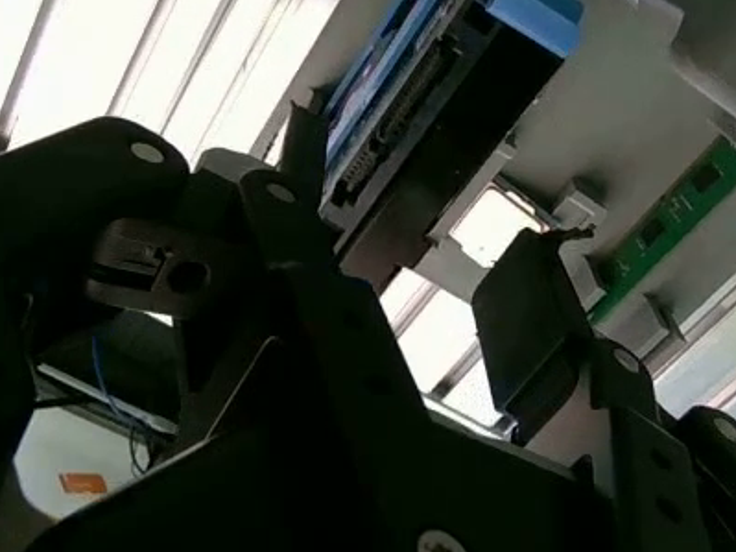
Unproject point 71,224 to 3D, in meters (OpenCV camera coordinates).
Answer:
(-0.037, -0.006, 0.089)

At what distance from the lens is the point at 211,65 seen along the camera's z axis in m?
0.29

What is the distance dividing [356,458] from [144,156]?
0.06m

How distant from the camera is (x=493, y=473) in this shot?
0.271 feet

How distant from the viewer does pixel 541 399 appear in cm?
12.6

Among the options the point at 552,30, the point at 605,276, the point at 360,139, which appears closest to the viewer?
the point at 552,30

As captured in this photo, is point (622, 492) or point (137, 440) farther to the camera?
point (137, 440)

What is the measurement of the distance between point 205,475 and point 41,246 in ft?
0.12

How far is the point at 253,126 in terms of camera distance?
0.993ft

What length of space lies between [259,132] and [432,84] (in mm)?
176

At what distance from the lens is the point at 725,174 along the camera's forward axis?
0.900 feet

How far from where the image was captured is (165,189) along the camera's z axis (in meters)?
0.10

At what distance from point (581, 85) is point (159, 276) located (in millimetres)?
220

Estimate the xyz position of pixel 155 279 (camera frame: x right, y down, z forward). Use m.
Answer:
(-0.030, 0.001, 0.104)

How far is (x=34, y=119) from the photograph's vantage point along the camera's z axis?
308 millimetres

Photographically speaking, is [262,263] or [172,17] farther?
[172,17]

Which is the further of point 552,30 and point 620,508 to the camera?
point 552,30

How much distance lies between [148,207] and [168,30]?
206 millimetres

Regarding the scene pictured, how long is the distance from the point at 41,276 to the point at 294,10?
214mm

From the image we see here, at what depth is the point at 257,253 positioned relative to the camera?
9.9cm

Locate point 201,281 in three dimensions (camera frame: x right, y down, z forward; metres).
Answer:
(-0.025, 0.001, 0.108)

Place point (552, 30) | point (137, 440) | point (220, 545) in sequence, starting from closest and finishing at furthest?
point (220, 545)
point (552, 30)
point (137, 440)

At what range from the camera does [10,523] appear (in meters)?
0.06
